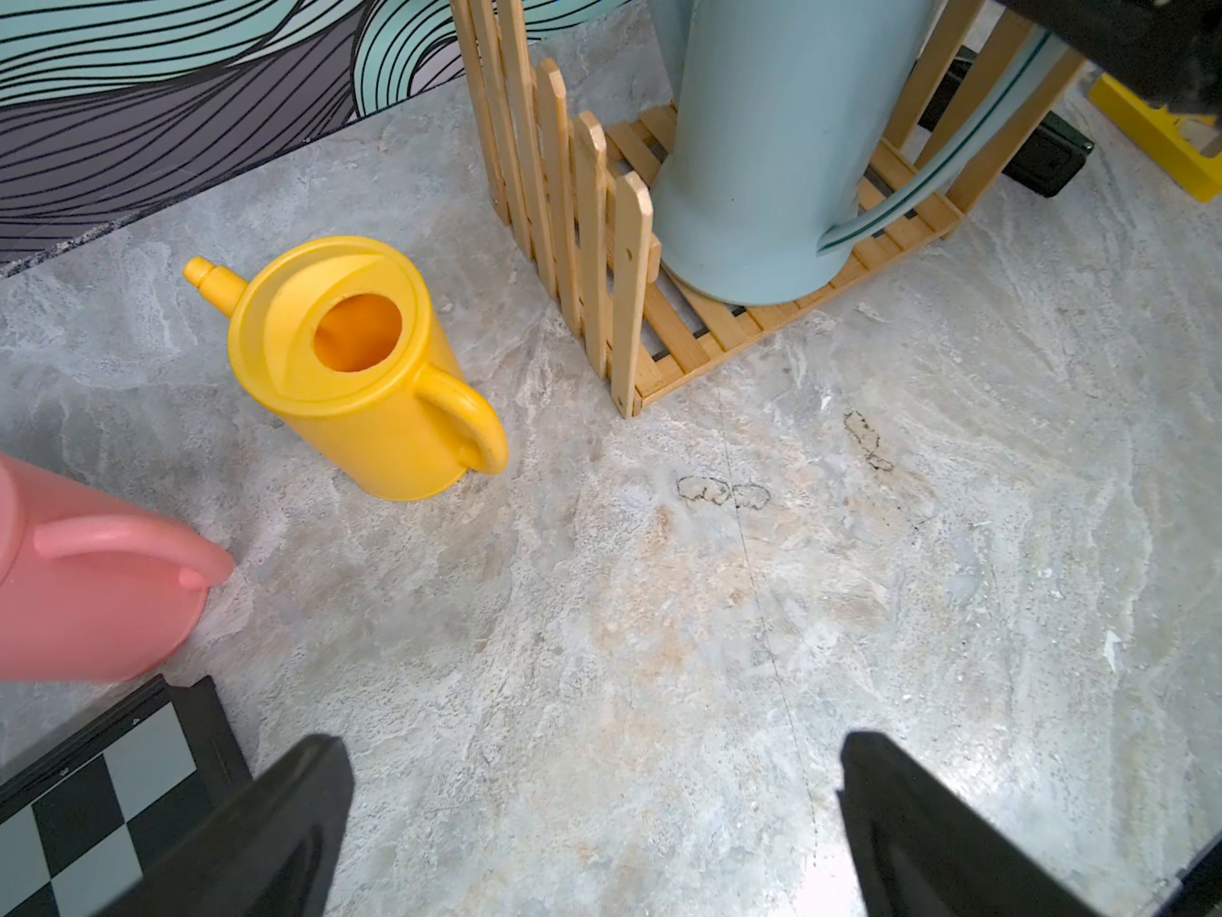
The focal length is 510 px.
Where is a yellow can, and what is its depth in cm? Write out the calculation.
Position in the image: (360, 397)
Opposite edges: (269, 409), (435, 318)
Span in pixels = sqrt((435 - 269)^2 + (409 - 318)^2) = 189 px
Real span ≈ 8.1 cm
Distance = focal length * real span / span in pixels = 510 * 8.1 / 189 = 21.9 cm
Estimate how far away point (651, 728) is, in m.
0.284
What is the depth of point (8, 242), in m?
0.417
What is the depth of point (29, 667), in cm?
23.8
